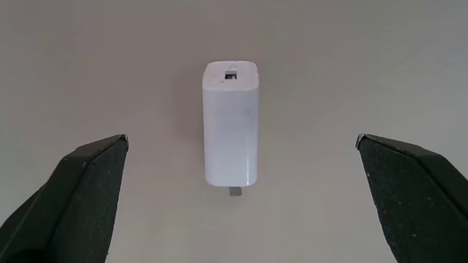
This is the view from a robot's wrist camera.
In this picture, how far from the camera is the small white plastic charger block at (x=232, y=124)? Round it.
Approx. 14 cm
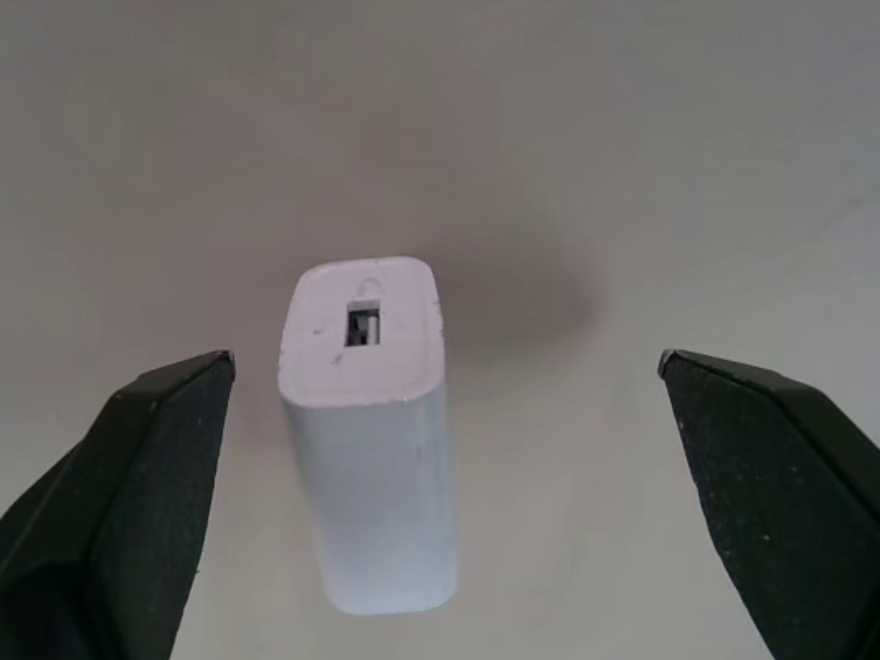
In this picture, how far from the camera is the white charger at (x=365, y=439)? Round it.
Approx. 9 cm
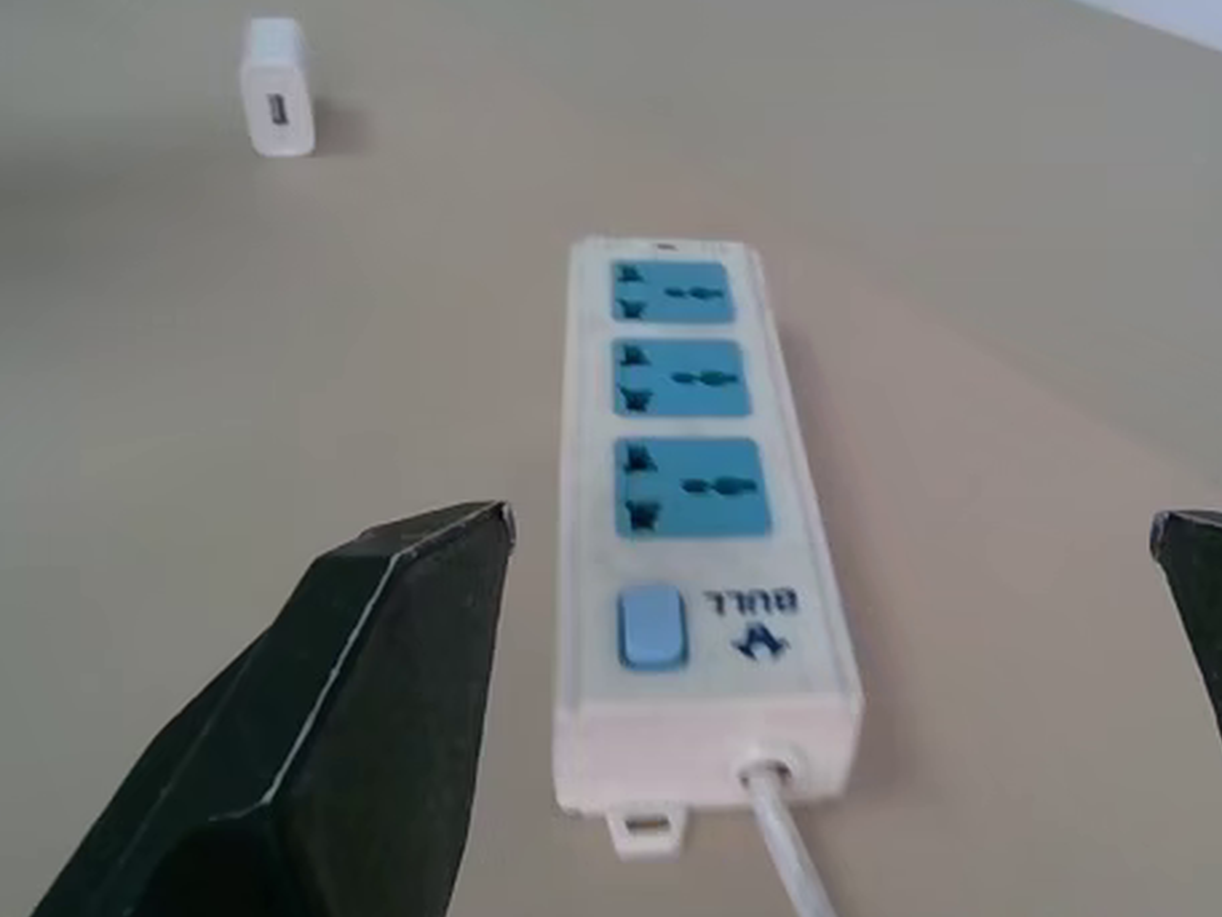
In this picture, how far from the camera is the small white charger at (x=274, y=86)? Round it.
Approx. 39 cm
